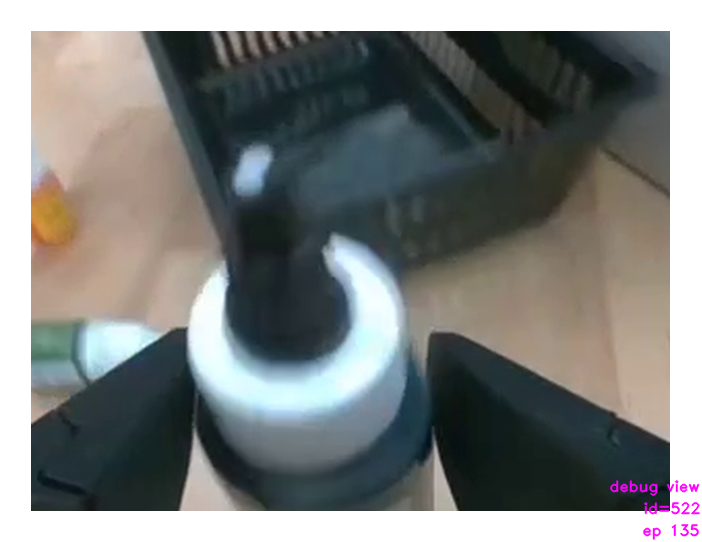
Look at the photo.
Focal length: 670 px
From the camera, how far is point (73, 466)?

6.1 cm

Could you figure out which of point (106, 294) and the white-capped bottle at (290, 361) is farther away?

Point (106, 294)

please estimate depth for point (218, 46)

27.2 cm

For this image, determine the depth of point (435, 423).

10.5 cm

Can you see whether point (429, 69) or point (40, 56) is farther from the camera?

Point (40, 56)

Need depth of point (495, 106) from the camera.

22.6 cm

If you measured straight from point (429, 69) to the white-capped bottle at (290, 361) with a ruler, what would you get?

20.5 cm

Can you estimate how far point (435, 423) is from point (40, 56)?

29.2 cm

